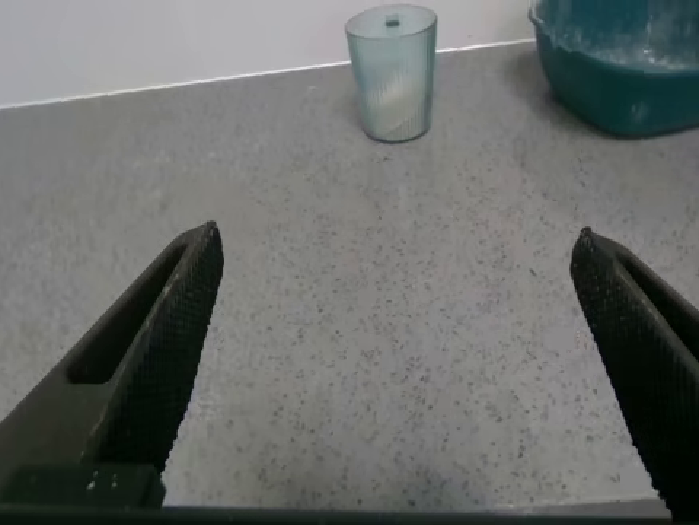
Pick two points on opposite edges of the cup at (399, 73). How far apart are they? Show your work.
Real span: about 7.3 cm
Edge pixels: (354, 73), (433, 73)
Apparent span = 433 - 354 = 79 px
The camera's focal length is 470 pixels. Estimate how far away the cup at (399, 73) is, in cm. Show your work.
Depth = focal length * real span / apparent span = 470 * 7.3 / 79 = 43.4 cm
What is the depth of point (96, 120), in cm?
59.7
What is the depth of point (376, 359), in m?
0.304
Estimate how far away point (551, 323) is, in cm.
30.8
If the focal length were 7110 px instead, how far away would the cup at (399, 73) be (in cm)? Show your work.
Depth = focal length * real span / apparent span = 7110 * 7.3 / 79 = 657.0 cm
